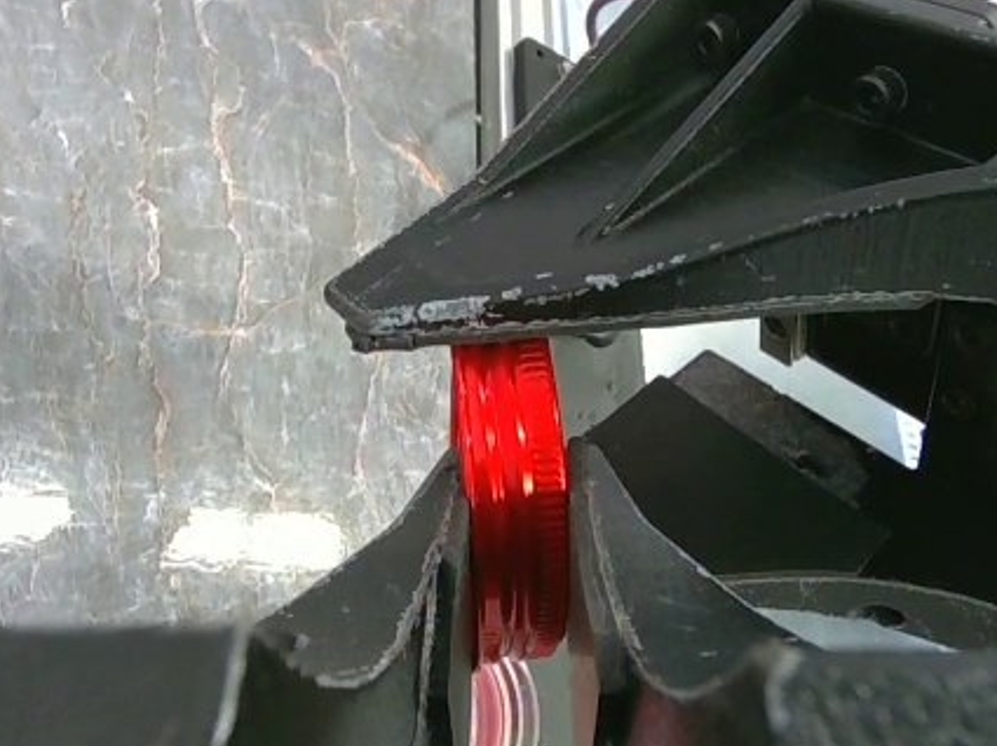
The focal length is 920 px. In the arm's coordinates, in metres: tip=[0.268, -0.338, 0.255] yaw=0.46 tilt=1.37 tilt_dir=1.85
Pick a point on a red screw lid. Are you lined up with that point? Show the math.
Red screw lid: pixel (505, 399)
Spot straight below the gripper: (76, 625)
Gap right in the picture ≈ -0.018 m (measured parallel to the ground, though from here the point appears right of the landing spot)
Gap up in the picture ≈ 0.001 m
Picture right, in the arm's axes = (cos(yaw), sin(yaw)) = (cos(0.46), sin(0.46)) = (0.896, 0.444)
Picture up, in the arm's axes = (-sin(yaw), cos(yaw)) = (-0.444, 0.896)
Move = gap right × picture right + gap up × picture up = -0.018 × (0.896, 0.444) + 0.001 × (-0.444, 0.896) = (-0.017, -0.007) m
New position = tip + move = (0.268, -0.338) + (-0.017, -0.007) = (0.251, -0.345) m
Distance to move = √((-0.017)² + (-0.007)²) = 0.018 m
Lined up (within 0.02 m)? 0.018 < 0.02, so yes
